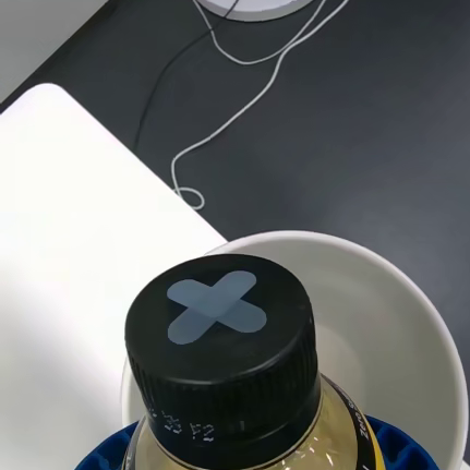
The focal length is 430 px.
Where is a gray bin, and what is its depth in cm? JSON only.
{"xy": [425, 314], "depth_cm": 26.4}
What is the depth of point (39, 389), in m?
0.516
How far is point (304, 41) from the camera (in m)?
1.473
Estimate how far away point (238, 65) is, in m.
1.484
